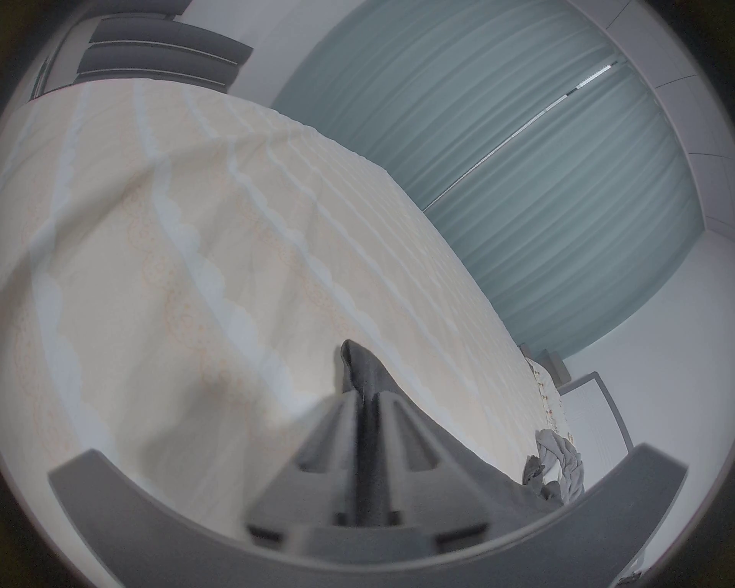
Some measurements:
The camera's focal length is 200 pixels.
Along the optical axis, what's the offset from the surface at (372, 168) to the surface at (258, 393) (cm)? -61.8
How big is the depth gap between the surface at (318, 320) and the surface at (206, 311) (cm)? 4.6
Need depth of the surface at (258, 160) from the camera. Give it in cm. 17.3
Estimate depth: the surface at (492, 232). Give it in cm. 112.3
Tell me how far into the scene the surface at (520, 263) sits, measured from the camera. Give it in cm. 112.3
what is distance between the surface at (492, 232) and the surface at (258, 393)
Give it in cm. 142.9
